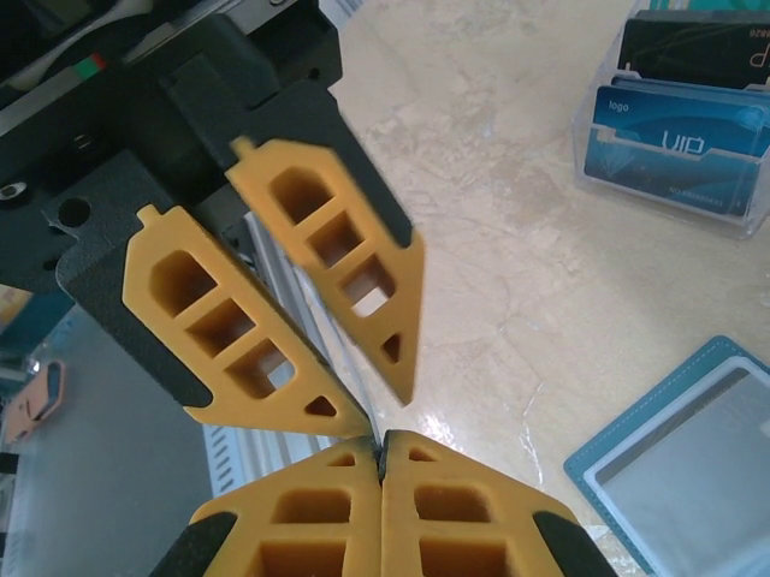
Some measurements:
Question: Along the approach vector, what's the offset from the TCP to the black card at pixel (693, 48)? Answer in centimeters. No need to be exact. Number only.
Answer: 21

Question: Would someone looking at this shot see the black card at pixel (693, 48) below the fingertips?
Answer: No

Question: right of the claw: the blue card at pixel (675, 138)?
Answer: Yes

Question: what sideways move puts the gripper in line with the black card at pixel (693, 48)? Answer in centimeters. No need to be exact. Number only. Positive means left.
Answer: -16

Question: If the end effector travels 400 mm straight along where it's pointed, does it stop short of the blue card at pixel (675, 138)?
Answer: No

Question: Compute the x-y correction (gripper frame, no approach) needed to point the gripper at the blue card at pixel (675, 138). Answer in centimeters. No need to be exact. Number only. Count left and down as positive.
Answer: [-15, -3]

